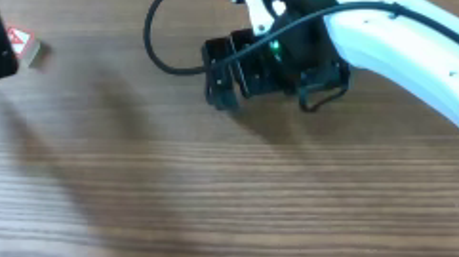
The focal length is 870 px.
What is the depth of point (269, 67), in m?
0.807
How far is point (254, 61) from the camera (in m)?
0.813
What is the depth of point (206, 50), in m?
0.822
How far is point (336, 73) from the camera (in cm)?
84.3
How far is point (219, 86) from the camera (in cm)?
81.4
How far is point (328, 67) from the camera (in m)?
0.842
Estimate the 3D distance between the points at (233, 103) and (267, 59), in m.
0.055
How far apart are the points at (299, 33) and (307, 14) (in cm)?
1.6
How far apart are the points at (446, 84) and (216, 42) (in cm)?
33.3
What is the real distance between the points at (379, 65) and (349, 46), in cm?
2.9
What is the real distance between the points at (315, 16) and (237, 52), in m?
0.173
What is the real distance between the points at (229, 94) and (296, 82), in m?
0.064
